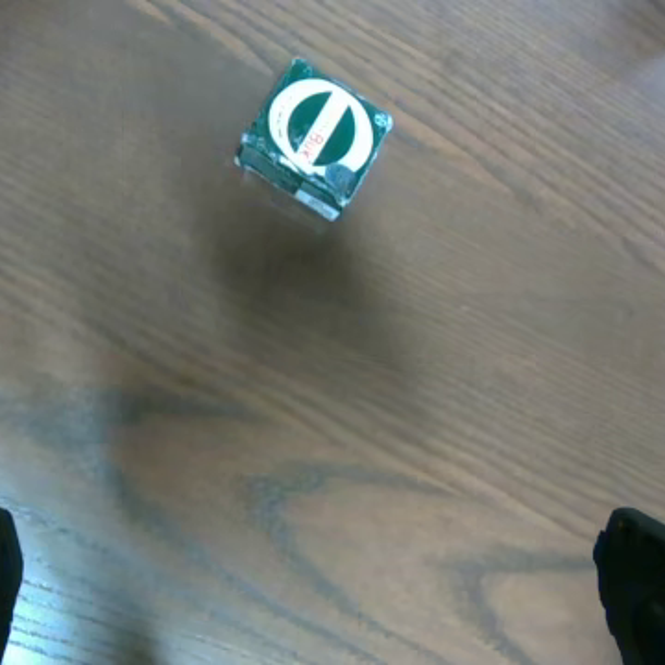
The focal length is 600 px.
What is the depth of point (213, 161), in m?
0.31
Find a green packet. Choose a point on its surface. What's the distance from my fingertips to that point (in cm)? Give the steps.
Where the fingertips would meet: at (298, 546), depth ≈ 9.5 cm
Green packet: at (313, 137), depth ≈ 30.0 cm
Forward = object depth - fingertip depth = 30.0 - 9.5 = 20.5 cm
Right of the fingertips ≈ 0.5 cm
Down from the fingertips ≈ -13.2 cm
Total distance = √(forward² + right² + down²) = √(20.5² + 0.5² + (-13.2)²) = 24.4 cm
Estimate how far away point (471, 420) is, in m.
0.32
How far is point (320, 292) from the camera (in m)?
0.31
